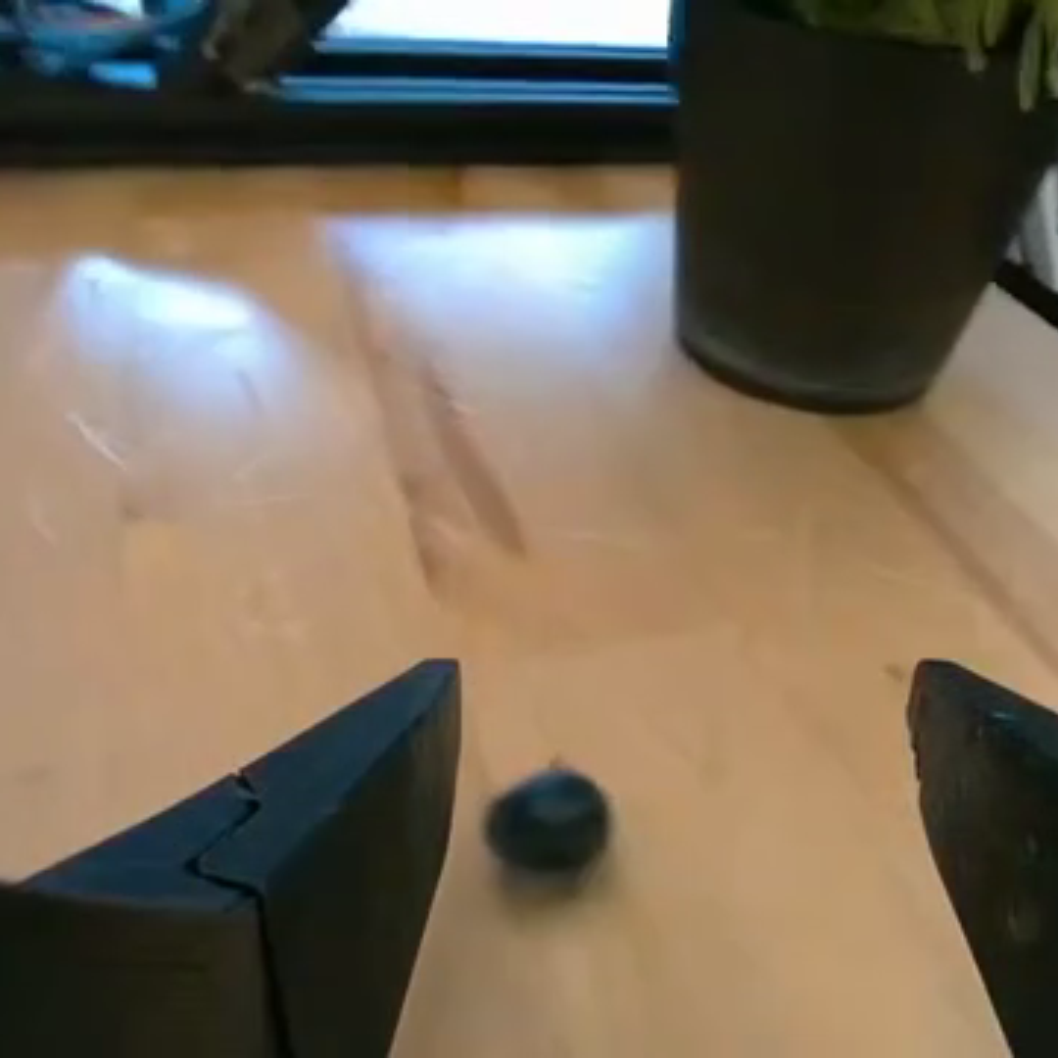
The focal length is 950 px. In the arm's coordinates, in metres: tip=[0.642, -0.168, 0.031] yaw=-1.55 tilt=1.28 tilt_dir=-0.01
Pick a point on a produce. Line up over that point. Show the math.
Produce: at (548, 824)
Where the gripper would land: (663, 849)
Error right in the image ≈ -0.016 m
Error up in the image ≈ -0.003 m
Image right, in the arm's axes = (cos(yaw), sin(yaw)) = (cos(-1.55), sin(-1.55)) = (0.021, -1.000)
Image up, in the arm's axes = (-sin(yaw), cos(yaw)) = (1.000, 0.021)
Move = error right × image right + error up × image up = -0.016 × (0.021, -1.000) + (-0.003) × (1.000, 0.021) = (-0.003, 0.016) m
Target = tip + move = (0.642, -0.168) + (-0.003, 0.016) = (0.639, -0.152) m
Distance to move = √((-0.003)² + 0.016²) = 0.016 m
Lined up already (within 0.02 m)? 0.016 < 0.02, so yes
